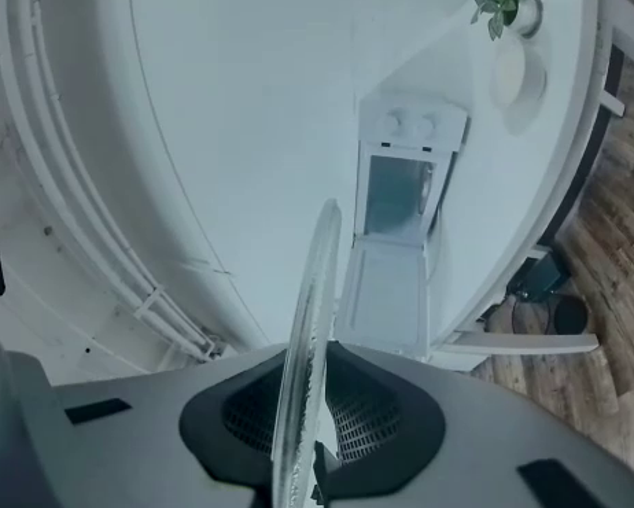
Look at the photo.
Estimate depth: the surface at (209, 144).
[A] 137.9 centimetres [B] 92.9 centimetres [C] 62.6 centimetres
B
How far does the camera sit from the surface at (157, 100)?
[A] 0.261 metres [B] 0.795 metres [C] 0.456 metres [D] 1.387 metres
B
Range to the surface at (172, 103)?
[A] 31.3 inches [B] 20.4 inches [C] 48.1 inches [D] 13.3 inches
A
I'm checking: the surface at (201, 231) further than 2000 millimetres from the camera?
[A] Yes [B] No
B
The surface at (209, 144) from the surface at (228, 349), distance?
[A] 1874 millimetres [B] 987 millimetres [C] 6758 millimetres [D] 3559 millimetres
D
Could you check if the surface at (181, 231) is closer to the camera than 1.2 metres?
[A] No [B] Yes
A
